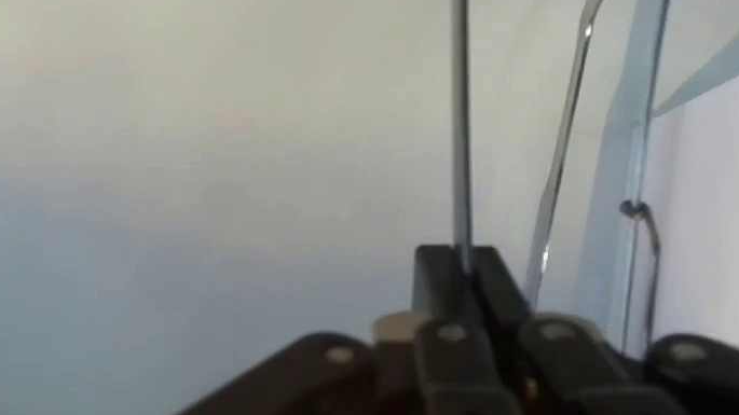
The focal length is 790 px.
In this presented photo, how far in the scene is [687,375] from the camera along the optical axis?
0.391 feet

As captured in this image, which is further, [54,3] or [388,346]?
[54,3]

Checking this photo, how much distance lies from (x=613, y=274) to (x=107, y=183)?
31.7cm

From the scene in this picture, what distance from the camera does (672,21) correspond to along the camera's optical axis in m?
0.485

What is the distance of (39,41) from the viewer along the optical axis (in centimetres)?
50.2

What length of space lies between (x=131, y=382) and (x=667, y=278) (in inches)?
12.56

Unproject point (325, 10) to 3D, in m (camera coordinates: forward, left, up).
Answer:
(0.495, 0.028, 0.124)

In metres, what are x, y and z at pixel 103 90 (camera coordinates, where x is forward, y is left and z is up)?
(0.500, 0.172, 0.076)

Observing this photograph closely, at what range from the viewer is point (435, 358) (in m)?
0.121

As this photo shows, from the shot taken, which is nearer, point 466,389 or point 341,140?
point 466,389

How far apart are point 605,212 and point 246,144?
0.222m

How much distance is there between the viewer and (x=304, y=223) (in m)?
0.493

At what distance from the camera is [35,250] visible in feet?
1.635

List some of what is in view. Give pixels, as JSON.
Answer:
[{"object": "pasta spoon", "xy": [460, 31]}]

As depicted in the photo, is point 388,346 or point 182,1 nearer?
point 388,346

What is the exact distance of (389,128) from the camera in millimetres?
491

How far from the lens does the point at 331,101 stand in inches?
19.44

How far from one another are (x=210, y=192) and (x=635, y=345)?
10.33 inches
